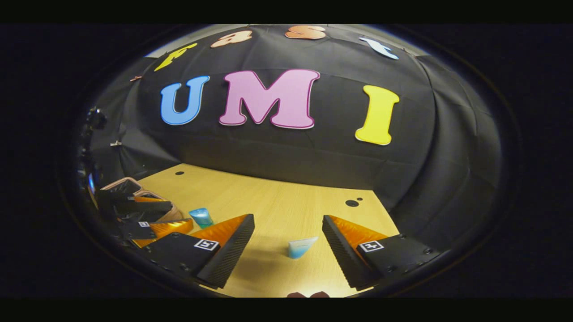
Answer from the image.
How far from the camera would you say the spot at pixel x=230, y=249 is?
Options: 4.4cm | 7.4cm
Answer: 7.4cm
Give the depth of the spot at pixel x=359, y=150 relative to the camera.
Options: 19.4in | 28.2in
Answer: 19.4in
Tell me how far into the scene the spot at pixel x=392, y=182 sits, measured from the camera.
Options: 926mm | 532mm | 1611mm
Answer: 532mm
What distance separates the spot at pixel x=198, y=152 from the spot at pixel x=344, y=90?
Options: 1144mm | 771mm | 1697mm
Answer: 771mm
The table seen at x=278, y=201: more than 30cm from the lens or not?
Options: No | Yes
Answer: Yes
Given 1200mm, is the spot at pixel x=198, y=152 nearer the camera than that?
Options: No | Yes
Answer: Yes
